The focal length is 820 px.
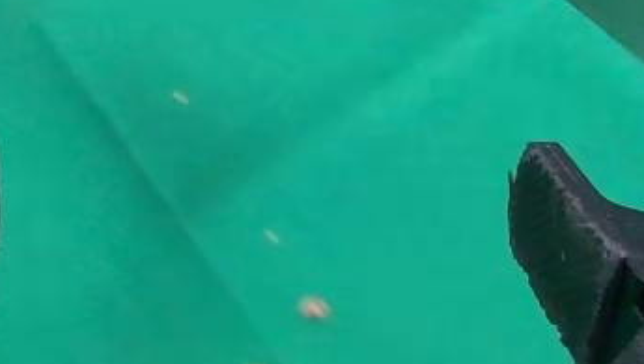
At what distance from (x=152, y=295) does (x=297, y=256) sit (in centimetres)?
10.4

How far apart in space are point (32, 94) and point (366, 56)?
27.2cm

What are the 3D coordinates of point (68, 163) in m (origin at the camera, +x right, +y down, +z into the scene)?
(-0.196, -0.014, 0.609)

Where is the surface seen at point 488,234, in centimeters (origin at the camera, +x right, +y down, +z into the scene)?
(10.4, 3.2, 54.4)

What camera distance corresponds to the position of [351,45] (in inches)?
24.12

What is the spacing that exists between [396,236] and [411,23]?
0.543 feet

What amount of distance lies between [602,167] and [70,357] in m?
0.373

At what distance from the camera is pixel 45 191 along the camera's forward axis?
23.70 inches

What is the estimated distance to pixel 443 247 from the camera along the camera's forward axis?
0.545 metres

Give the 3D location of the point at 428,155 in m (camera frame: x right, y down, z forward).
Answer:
(0.070, -0.019, 0.570)

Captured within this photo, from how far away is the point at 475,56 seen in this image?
59.4 centimetres

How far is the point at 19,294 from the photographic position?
0.572m

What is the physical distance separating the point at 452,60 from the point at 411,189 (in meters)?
0.102

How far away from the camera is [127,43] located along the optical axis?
647 millimetres

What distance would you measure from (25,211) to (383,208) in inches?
10.53

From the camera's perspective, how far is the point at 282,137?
59.3 centimetres

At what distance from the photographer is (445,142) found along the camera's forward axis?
572 mm

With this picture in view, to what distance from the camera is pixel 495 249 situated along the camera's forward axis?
53.9 centimetres
